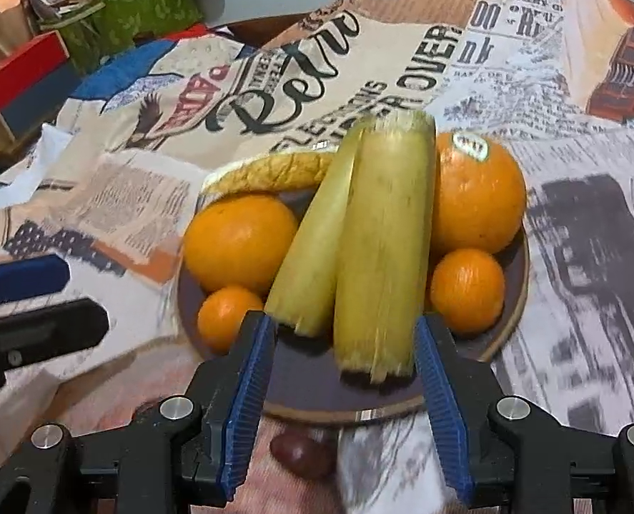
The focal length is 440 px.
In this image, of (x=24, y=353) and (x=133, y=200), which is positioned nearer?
(x=24, y=353)

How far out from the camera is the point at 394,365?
0.566 feet

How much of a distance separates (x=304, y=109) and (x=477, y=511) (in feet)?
1.201

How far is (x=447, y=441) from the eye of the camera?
0.262 feet

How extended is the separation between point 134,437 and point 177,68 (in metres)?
1.010

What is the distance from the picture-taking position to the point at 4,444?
19.6 cm

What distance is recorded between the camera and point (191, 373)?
0.219 m

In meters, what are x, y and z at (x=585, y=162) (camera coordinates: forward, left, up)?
(0.255, -0.181, 0.061)

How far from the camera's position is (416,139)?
0.173m

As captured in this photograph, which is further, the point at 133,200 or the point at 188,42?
the point at 188,42

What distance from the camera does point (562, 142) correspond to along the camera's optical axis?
27.7 cm

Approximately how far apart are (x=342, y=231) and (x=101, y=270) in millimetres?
184

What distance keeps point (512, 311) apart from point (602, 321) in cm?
5.1

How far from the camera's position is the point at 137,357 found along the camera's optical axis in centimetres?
23.1

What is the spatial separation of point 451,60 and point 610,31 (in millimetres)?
216

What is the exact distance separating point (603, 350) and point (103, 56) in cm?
173.1

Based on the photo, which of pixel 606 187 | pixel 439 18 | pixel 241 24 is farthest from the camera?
pixel 241 24

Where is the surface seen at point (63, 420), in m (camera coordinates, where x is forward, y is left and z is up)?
(0.206, 0.141, -0.093)

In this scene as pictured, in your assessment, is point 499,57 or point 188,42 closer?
point 499,57

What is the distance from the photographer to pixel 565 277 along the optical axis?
204 millimetres

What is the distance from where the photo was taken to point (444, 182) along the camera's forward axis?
0.192 m

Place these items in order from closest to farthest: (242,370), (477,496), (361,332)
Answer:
(477,496), (242,370), (361,332)

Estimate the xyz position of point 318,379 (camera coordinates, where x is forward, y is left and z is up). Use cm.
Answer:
(20.1, 0.0, -5.7)
